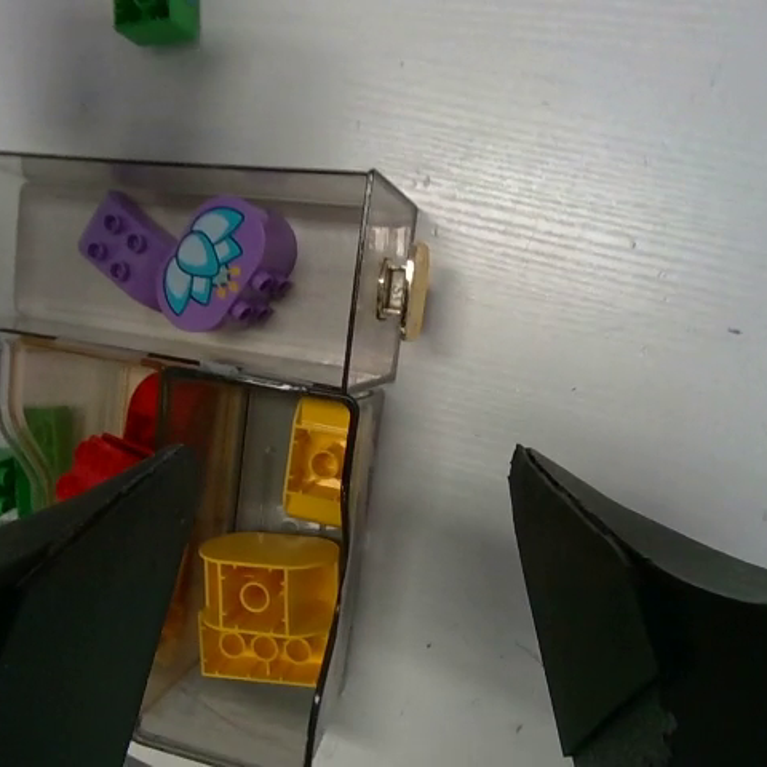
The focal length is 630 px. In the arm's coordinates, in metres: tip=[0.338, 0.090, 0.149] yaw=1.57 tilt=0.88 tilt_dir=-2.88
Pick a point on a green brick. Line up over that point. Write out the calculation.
Green brick: pixel (149, 23)
Spot straight below the gripper: (455, 418)
Error right in the image ~ -0.138 m
Error up in the image ~ 0.179 m
Image right, in the arm's axes = (cos(yaw), sin(yaw)) = (cos(1.57), sin(1.57)) = (0.001, 1.000)
Image up, in the arm's axes = (-sin(yaw), cos(yaw)) = (-1.000, 0.001)
Move = error right * image right + error up * image up = -0.138 * (0.001, 1.000) + 0.179 * (-1.000, 0.001) = (-0.179, -0.138) m
New position = tip + move = (0.338, 0.090) + (-0.179, -0.138) = (0.159, -0.048) m
Length of the move = sqrt((-0.179)**2 + (-0.138)**2) = 0.226 m
Lined up already (within 0.02 m)? 0.226 >= 0.02, so no
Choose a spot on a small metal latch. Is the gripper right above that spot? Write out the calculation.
Small metal latch: pixel (401, 280)
Spot straight below the gripper: (455, 418)
Error right in the image ~ -0.016 m
Error up in the image ~ 0.057 m
Image right, in the arm's axes = (cos(yaw), sin(yaw)) = (cos(1.57), sin(1.57)) = (0.001, 1.000)
Image up, in the arm's axes = (-sin(yaw), cos(yaw)) = (-1.000, 0.001)
Move = error right * image right + error up * image up = -0.016 * (0.001, 1.000) + 0.057 * (-1.000, 0.001) = (-0.057, -0.016) m
New position = tip + move = (0.338, 0.090) + (-0.057, -0.016) = (0.281, 0.074) m
Length of the move = sqrt((-0.057)**2 + (-0.016)**2) = 0.059 m
Lined up (within 0.02 m)? 0.059 >= 0.02, so no
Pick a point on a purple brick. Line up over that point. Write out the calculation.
Purple brick: pixel (125, 243)
Spot straight below the gripper: (455, 418)
Error right in the image ~ -0.154 m
Error up in the image ~ 0.080 m
Image right, in the arm's axes = (cos(yaw), sin(yaw)) = (cos(1.57), sin(1.57)) = (0.001, 1.000)
Image up, in the arm's axes = (-sin(yaw), cos(yaw)) = (-1.000, 0.001)
Move = error right * image right + error up * image up = -0.154 * (0.001, 1.000) + 0.080 * (-1.000, 0.001) = (-0.080, -0.154) m
New position = tip + move = (0.338, 0.090) + (-0.080, -0.154) = (0.258, -0.064) m
Length of the move = sqrt((-0.080)**2 + (-0.154)**2) = 0.174 m
Lined up already (within 0.02 m)? 0.174 >= 0.02, so no
